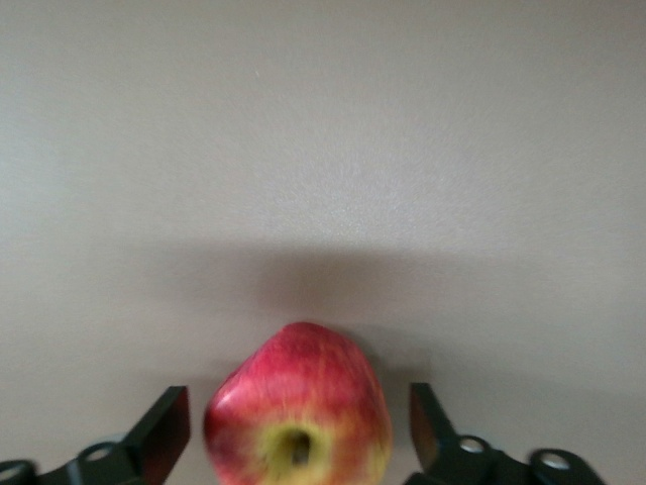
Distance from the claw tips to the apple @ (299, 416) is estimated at 4.6 centimetres.
